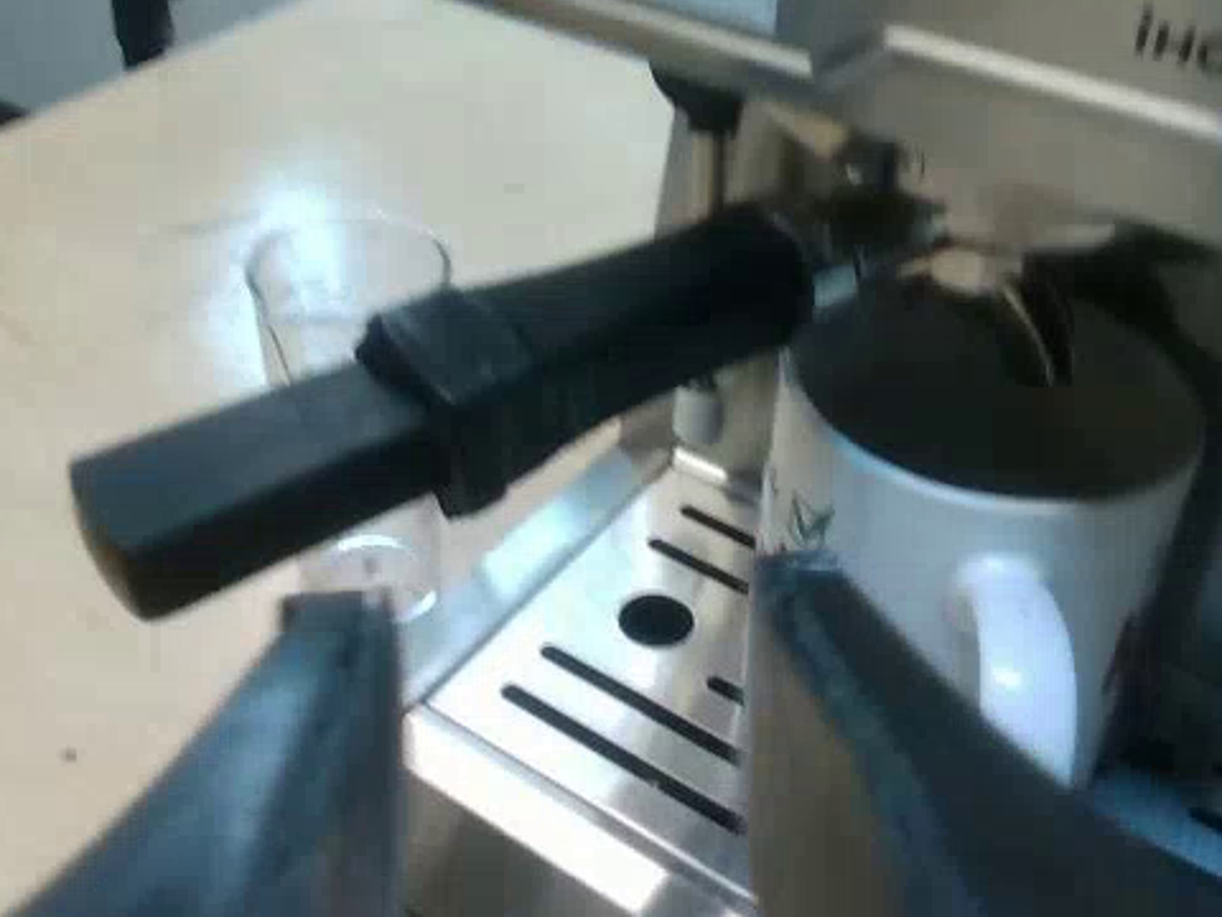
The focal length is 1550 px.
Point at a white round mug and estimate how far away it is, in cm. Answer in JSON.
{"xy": [999, 510], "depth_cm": 27.8}
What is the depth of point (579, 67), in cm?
77.6
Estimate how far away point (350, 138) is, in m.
0.704
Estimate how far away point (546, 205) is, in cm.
66.2
